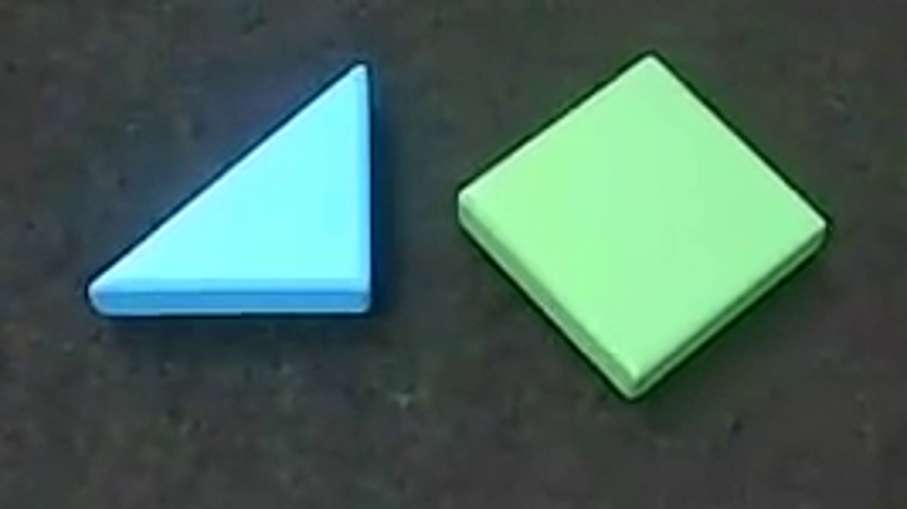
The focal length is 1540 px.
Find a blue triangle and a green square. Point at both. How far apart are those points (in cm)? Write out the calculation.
Blue triangle: pixel (263, 218), depth ≈ 19.5 cm
Green square: pixel (636, 218), depth ≈ 19.9 cm
Gap in the image plane ≈ 4.7 cm
Depth gap = 19.9 − 19.5 = 0.4 cm
Distance = √(gap in the image plane² + depth gap²) = √(4.7² + 0.4²) = 4.7 cm
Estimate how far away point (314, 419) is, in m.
0.194
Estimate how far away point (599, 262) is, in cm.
19.6
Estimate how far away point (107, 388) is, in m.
0.193
